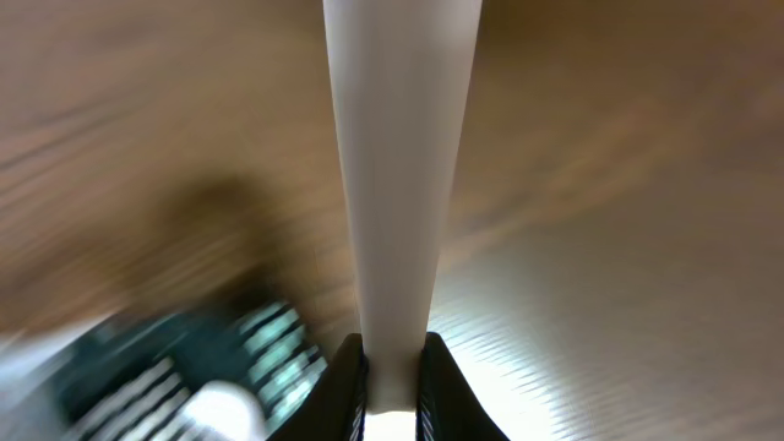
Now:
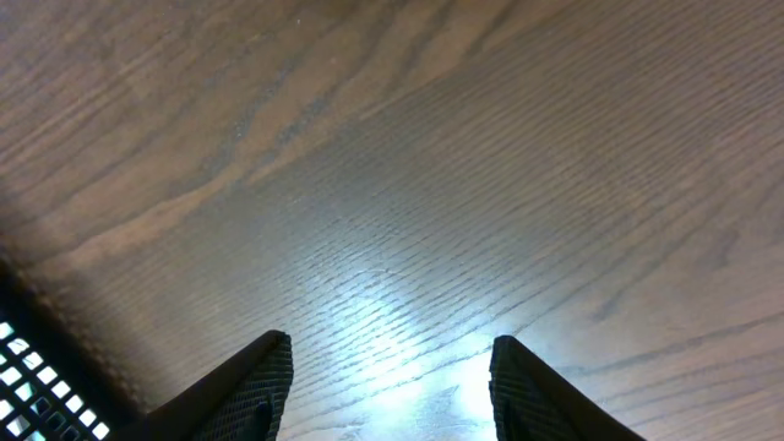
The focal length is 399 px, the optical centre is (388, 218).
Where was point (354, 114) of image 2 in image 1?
[668, 152]
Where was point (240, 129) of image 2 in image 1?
[544, 167]
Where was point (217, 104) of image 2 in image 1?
[524, 143]
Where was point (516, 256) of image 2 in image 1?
out of view
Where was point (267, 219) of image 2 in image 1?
[560, 256]
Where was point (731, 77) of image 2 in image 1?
out of view
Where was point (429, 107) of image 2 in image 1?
[754, 144]
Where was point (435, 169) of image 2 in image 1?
[755, 208]
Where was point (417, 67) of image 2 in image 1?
[743, 105]
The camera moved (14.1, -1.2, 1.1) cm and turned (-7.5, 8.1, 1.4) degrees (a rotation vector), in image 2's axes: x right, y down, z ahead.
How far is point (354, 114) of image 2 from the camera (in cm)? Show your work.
Match in image 1: (668, 152)
Lens distortion: small
Corrected for the turn = (668, 152) rotated by (7.5, -8.1, -1.4) degrees = (596, 99)
Parallax in x = 596 - 354 = 242 px
Pixels from centre = 596 - 388 = 208 px
Depth = (focal length * move right - pixels from centre * move ahead) / parallax = (399 * 14.1 - 208 * 1.1) / 242 = (5625.9 - 228.8) / 242 = 5397.1 / 242 = 22.3 cm
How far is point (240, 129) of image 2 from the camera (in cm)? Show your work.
Match in image 1: (544, 167)
Lens distortion: small
Corrected for the turn = (544, 167) rotated by (7.5, -8.1, -1.4) degrees = (483, 113)
Parallax in x = 483 - 240 = 243 px
Pixels from centre = 483 - 388 = 95 px
Depth = (focal length * move right - pixels from centre * move ahead) / parallax = (399 * 14.1 - 95 * 1.1) / 243 = (5625.9 - 104.5) / 243 = 5521.4 / 243 = 22.7 cm
